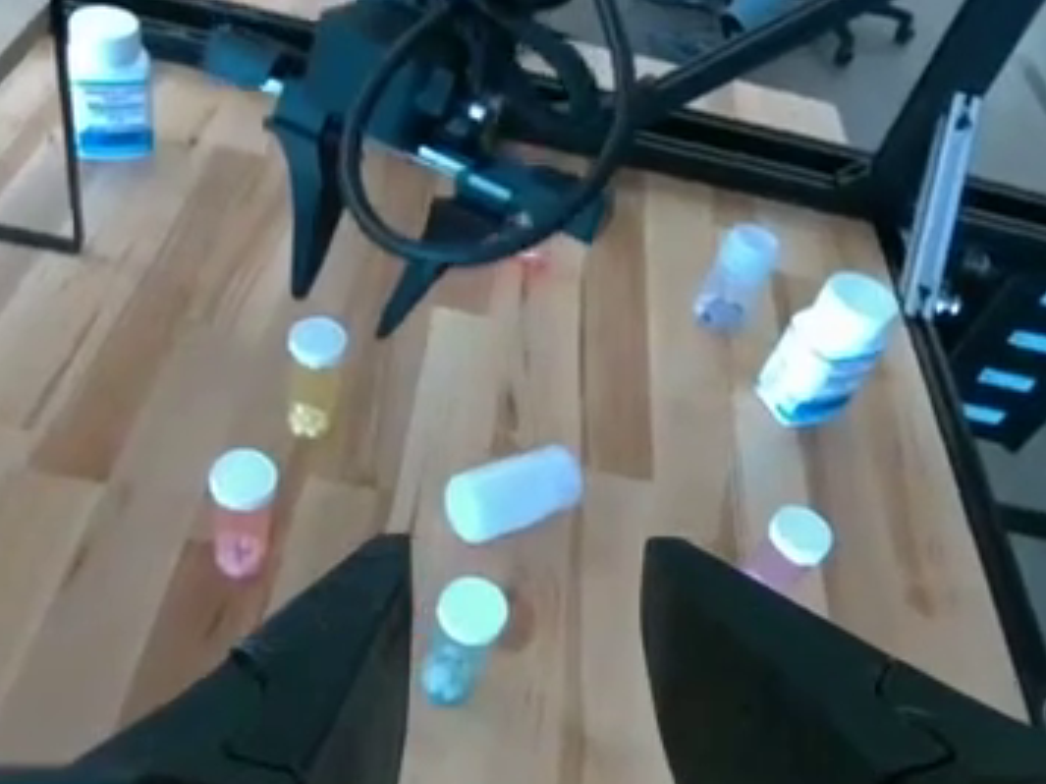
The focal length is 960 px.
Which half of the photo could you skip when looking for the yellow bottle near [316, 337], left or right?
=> Right
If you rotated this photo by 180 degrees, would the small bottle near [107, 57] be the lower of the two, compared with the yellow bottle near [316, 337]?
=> Yes
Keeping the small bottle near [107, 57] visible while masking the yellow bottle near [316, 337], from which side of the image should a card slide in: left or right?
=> Right
